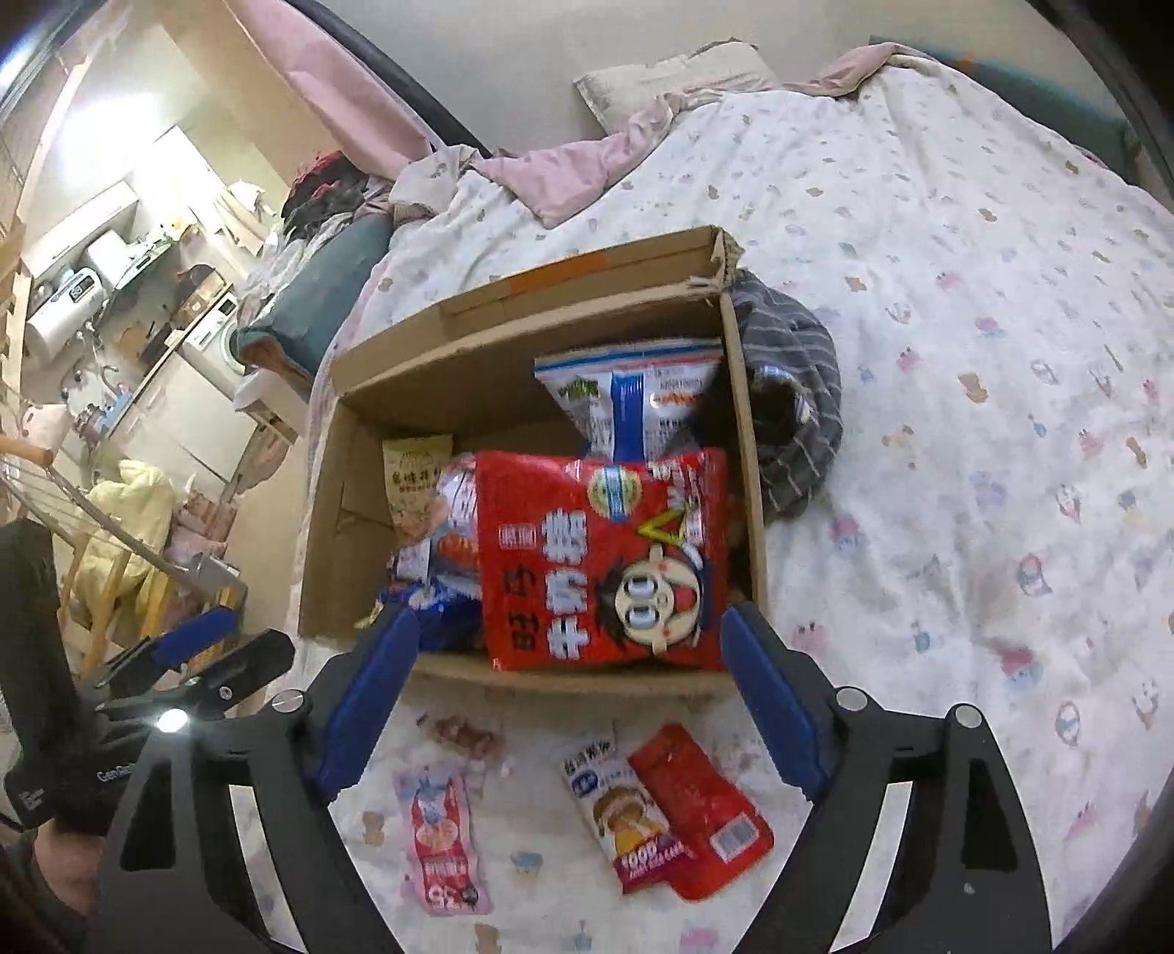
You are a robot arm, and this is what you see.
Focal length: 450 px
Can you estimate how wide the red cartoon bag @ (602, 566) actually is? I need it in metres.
0.118 metres.
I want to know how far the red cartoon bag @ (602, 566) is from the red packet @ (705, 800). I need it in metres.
0.135 metres.
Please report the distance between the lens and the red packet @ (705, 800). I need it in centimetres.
18.0 centimetres.
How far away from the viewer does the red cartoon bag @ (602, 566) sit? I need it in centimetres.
19.5 centimetres.
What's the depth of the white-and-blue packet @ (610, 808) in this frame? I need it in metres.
0.187 metres.
